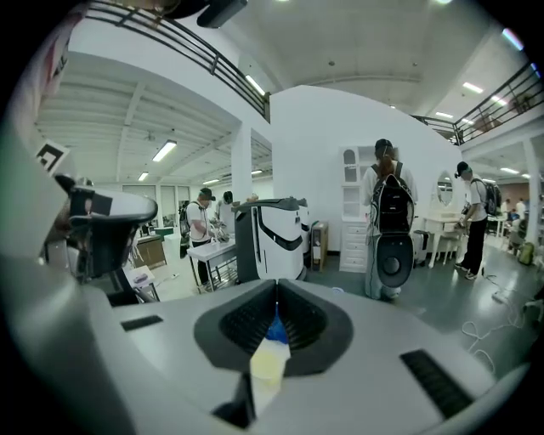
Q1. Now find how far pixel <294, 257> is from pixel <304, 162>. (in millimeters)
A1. ~1715 millimeters

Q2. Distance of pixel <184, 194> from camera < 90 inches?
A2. No

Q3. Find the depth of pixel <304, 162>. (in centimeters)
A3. ~218.3 centimeters

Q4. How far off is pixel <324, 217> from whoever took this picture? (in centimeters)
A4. ~213.9 centimeters

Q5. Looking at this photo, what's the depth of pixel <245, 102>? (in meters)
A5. ~1.700 meters

